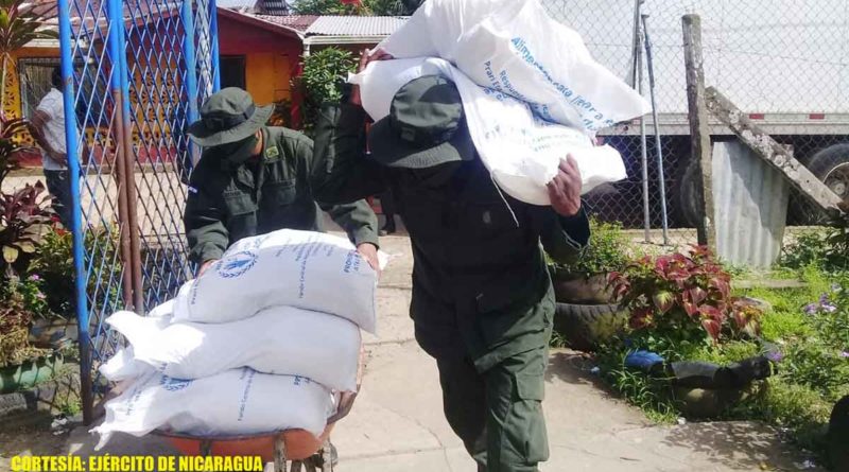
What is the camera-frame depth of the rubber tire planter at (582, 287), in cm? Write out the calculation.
Edge pixels: (553, 286), (613, 290)
Physical span across the line of sight: about 36.6 cm
Span in the image = sqrt((613 - 553)^2 + (290 - 286)^2) = 60 px
Focal length: about 750 px
Distance from the camera = focal length * physical span / span in the image = 750 * 36.6 / 60 = 457.5 cm
